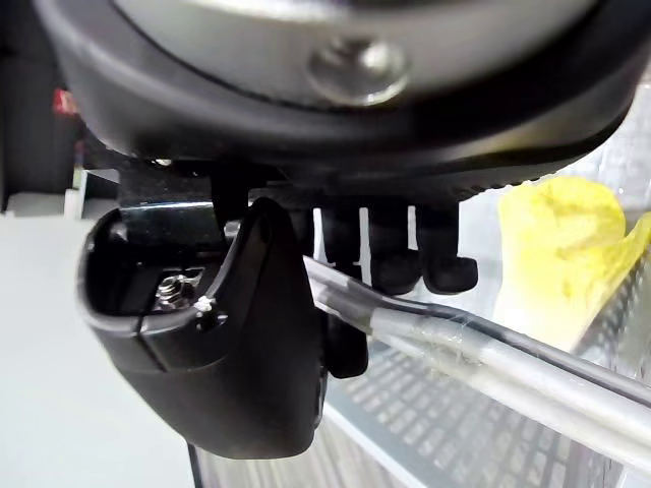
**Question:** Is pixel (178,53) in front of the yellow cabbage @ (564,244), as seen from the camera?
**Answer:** Yes.

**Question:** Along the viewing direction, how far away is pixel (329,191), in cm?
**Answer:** 7.7

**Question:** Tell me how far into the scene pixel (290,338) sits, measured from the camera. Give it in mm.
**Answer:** 72

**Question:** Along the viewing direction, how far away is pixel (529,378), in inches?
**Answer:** 2.7

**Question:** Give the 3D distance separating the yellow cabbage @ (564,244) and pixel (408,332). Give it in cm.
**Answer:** 20.7

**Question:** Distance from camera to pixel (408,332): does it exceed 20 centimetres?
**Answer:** No.

